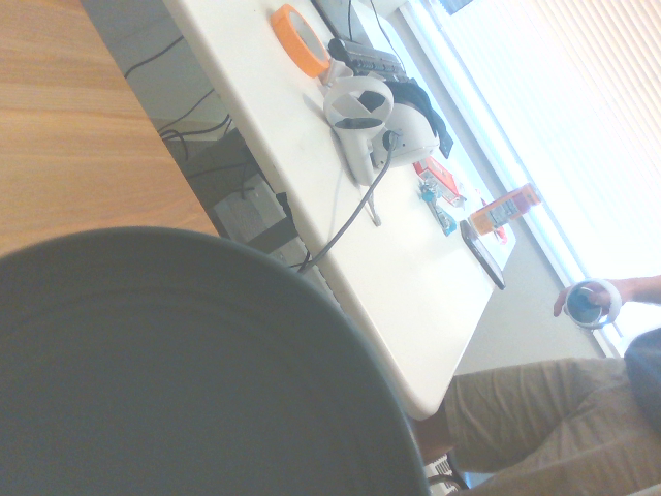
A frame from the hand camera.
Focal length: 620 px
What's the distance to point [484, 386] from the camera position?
Around 1.3 m.
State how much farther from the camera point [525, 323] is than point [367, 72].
Around 0.9 m.
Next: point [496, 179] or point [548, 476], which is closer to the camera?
Point [548, 476].
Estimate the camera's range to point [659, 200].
Around 1.8 m.
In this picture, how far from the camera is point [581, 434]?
Around 1.1 m.
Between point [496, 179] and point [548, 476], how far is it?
Around 1.1 m.
